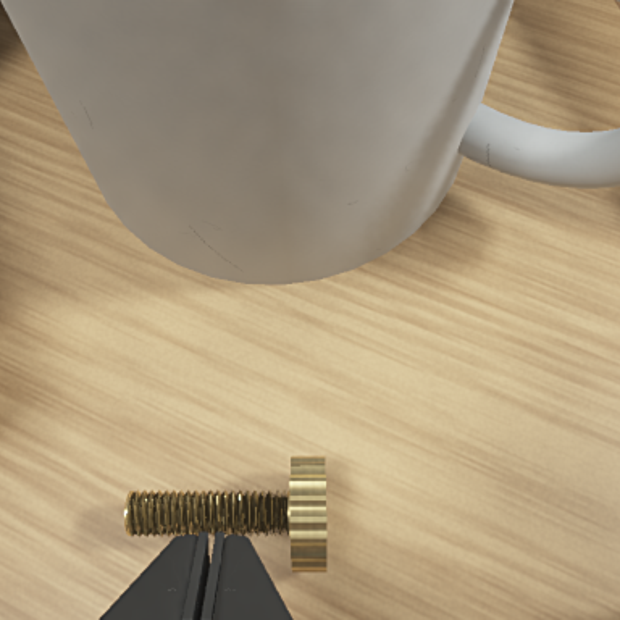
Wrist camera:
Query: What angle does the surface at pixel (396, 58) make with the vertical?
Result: 0°
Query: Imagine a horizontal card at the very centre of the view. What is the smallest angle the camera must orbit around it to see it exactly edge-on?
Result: 69°
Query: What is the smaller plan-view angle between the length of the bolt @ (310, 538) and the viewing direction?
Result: 89°
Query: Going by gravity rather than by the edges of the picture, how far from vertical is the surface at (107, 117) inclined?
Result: 0°
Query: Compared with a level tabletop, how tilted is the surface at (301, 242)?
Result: 90°
